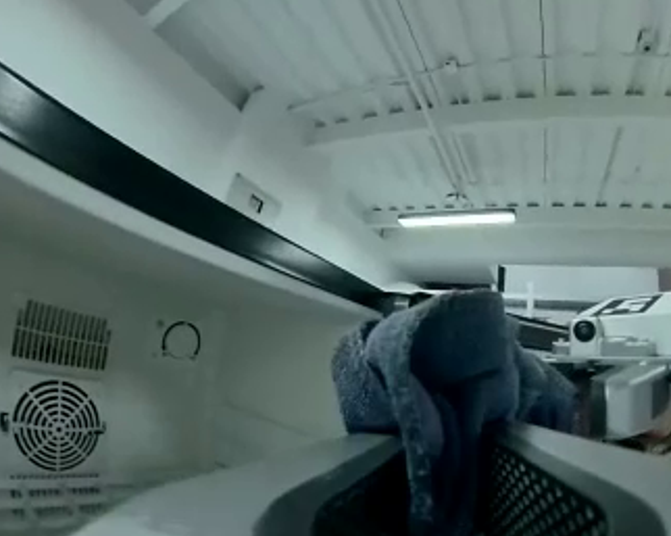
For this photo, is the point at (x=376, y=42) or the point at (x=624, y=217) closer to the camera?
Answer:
point at (x=376, y=42)
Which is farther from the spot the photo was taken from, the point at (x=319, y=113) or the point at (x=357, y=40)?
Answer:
point at (x=319, y=113)
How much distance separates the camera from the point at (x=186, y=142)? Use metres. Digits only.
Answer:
2.10
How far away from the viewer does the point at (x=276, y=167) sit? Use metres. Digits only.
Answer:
2.59
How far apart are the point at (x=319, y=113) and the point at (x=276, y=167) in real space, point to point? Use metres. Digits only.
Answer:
0.57
